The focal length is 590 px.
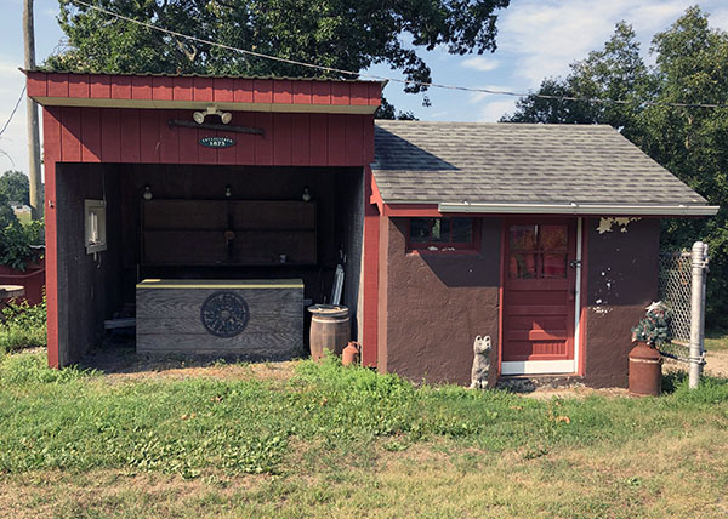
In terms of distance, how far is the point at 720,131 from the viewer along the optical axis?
14867 millimetres

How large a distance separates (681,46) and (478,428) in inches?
577

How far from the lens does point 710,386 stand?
23.3 feet

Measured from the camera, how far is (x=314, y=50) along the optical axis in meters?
17.2

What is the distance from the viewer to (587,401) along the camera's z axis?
22.2 ft

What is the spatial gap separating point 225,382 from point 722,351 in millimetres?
10639

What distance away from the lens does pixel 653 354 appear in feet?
23.6

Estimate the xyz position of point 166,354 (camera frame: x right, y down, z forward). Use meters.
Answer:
(-2.84, 1.37, 8.52)

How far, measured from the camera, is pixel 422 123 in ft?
32.3

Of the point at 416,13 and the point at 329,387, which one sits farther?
the point at 416,13

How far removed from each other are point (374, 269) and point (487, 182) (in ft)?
6.08

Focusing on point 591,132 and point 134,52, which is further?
point 134,52

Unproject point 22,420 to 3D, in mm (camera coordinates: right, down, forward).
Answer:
(-3274, 1541, 5680)

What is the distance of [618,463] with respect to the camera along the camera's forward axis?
199 inches

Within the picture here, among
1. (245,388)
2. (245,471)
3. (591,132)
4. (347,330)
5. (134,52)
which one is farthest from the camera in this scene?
(134,52)

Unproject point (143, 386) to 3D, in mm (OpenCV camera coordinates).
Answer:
(-2585, 1488, 6953)

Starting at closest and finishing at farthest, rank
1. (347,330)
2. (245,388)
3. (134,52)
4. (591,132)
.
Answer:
(245,388), (347,330), (591,132), (134,52)

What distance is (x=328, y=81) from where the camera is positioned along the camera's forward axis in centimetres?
730

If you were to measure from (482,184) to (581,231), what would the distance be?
141cm

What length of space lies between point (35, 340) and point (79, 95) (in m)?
4.26

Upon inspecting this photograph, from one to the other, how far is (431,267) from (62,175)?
16.0 ft

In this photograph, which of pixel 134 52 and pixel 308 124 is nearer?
pixel 308 124

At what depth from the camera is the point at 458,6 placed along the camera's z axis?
1988cm
